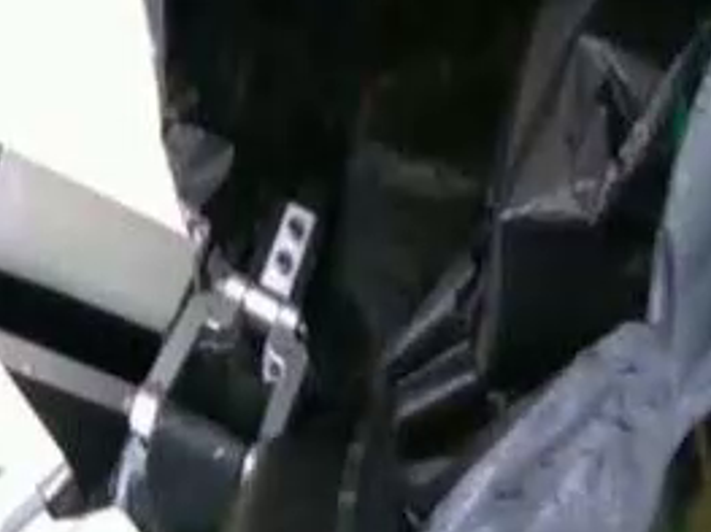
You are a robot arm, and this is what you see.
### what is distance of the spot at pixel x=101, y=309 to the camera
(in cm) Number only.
112.1

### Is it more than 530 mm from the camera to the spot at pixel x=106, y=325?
yes

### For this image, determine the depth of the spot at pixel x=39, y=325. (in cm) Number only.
117.8

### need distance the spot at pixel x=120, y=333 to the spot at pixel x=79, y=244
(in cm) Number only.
14.7

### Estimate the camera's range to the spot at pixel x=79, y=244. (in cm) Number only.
104.5

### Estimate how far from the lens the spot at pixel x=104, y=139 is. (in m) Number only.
0.682

